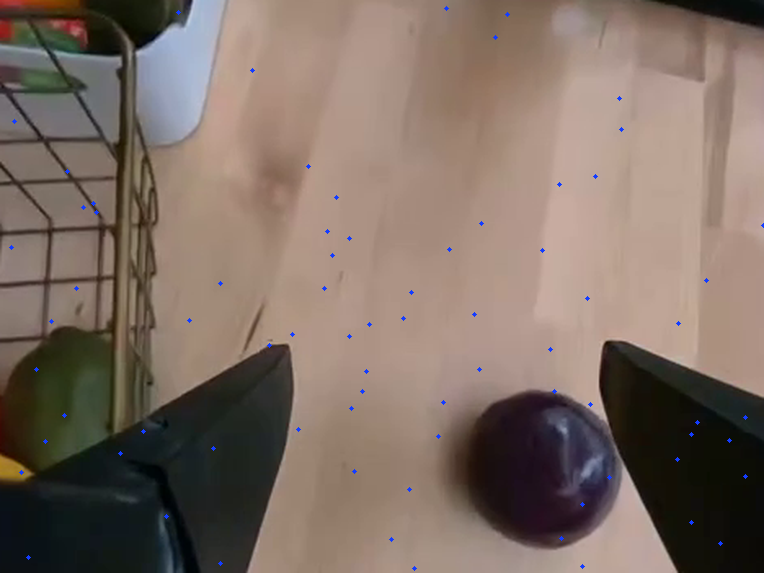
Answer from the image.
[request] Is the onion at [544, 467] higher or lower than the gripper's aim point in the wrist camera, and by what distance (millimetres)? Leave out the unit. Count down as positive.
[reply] 90
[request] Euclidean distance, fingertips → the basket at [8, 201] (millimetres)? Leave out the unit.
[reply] 279
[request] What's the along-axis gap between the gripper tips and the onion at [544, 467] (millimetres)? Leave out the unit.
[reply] 81
